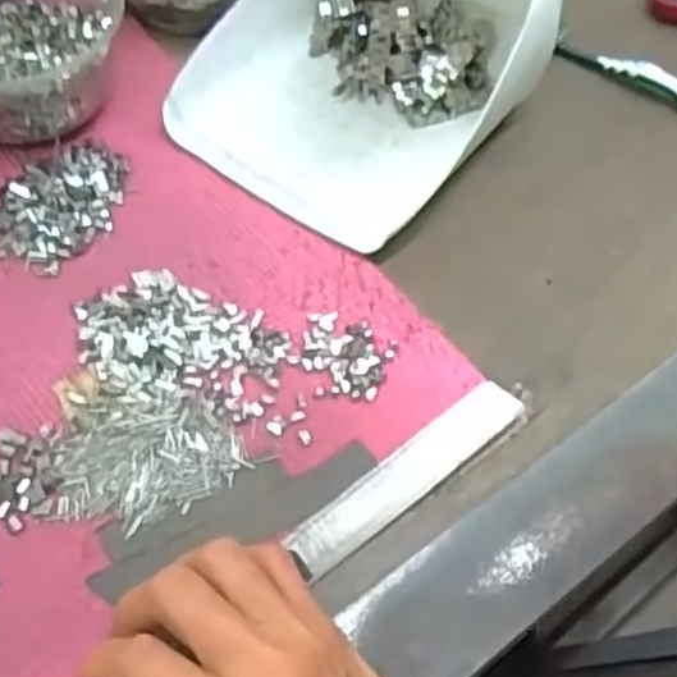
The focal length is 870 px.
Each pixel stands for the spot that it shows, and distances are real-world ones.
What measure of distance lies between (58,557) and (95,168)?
197 millimetres

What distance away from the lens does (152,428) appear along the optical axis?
37.2 cm

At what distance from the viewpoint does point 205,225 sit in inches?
17.11

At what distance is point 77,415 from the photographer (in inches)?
14.77

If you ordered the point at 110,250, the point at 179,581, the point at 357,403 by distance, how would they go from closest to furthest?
the point at 179,581 < the point at 357,403 < the point at 110,250

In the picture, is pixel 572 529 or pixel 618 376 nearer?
pixel 572 529

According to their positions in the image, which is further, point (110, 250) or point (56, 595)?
point (110, 250)

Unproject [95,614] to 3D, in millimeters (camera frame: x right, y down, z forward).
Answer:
(-93, 106, 334)

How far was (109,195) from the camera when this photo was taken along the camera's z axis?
435 millimetres

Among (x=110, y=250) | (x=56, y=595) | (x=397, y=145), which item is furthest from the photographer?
(x=397, y=145)

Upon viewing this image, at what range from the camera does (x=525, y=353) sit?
41.7cm

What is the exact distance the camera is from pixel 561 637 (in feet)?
2.877

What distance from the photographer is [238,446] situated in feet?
1.226

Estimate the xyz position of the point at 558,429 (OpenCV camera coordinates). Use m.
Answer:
(0.099, 0.041, 0.395)

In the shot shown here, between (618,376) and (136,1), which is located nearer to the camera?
(618,376)

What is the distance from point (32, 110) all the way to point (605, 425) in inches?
12.17

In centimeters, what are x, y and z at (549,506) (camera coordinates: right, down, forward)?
(9.0, 7.1, 37.3)

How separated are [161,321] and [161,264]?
0.119 ft

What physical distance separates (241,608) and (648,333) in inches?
9.52

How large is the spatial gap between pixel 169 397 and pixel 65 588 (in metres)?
0.089

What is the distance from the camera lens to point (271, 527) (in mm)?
355

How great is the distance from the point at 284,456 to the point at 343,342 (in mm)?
61

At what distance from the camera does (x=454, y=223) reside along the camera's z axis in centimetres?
45.0
